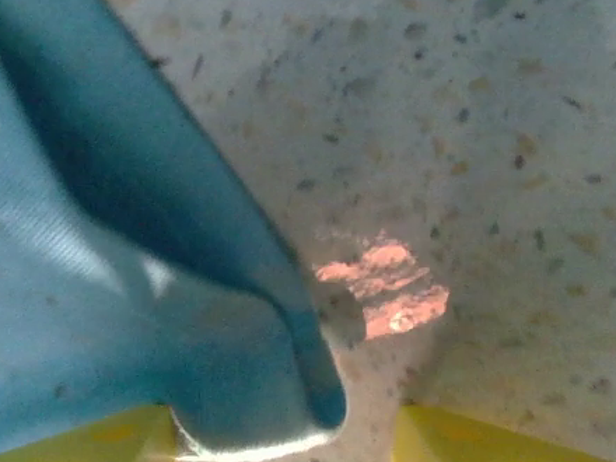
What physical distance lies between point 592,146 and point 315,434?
0.056 meters

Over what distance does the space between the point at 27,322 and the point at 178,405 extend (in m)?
0.033

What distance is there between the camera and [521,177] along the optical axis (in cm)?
6.6

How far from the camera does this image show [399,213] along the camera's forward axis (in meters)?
0.071

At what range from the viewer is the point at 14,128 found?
0.074 m

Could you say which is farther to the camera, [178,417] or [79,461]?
[178,417]

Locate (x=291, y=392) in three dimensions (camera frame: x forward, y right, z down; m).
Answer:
(0.084, -0.003, 0.025)

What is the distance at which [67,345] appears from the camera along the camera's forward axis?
9.7cm

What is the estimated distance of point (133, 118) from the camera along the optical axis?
7.0cm

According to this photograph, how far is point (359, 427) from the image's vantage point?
0.315 feet

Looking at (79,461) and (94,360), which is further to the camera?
(94,360)

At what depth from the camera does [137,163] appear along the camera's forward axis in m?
0.073

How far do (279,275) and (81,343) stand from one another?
0.141 ft

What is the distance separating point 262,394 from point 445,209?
41 millimetres

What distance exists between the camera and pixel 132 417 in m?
0.082

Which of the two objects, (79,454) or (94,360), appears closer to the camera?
(79,454)

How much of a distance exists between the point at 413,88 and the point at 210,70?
0.080ft

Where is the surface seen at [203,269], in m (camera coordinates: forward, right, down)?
(0.079, -0.015, 0.006)

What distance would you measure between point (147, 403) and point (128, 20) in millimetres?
64

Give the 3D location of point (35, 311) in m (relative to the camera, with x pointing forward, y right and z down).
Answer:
(0.096, -0.049, 0.014)

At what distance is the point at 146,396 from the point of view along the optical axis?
0.312ft
